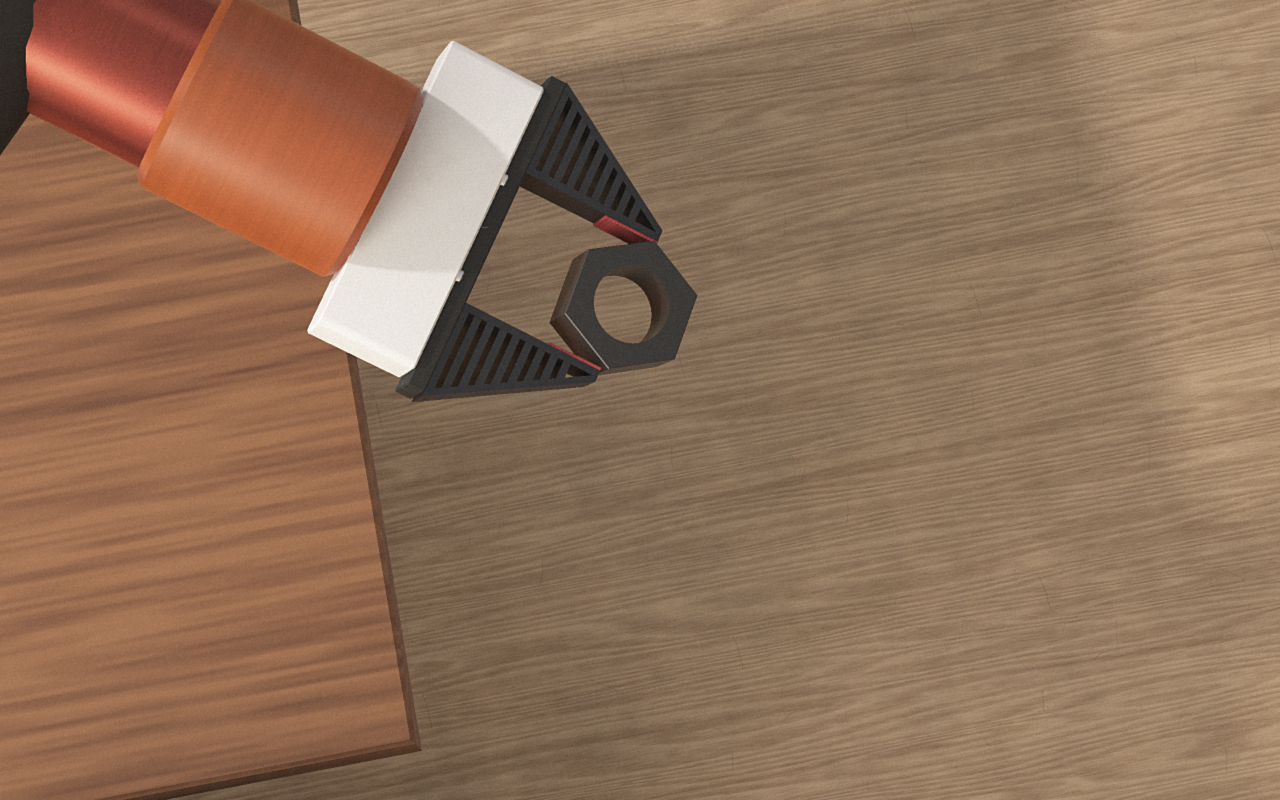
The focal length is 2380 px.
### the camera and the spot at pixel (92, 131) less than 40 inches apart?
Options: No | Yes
Yes

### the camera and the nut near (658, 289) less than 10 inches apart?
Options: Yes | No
No

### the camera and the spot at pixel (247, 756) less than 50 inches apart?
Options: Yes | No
Yes

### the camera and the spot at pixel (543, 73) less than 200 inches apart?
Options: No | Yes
Yes

